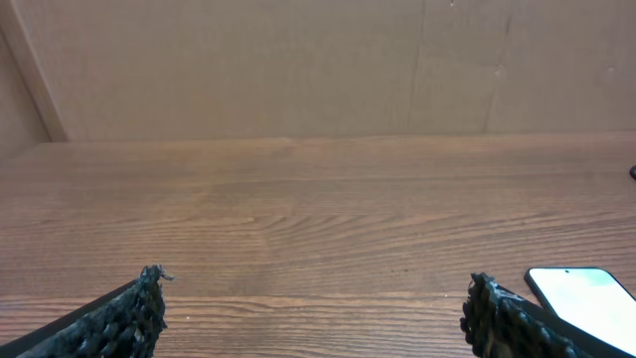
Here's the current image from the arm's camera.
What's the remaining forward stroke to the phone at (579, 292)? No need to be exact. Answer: I'd say 14 cm.
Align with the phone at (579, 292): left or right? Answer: Easy: right.
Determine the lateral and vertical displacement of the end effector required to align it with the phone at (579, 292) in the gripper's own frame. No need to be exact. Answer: Shift 24 cm to the right and 15 cm down.
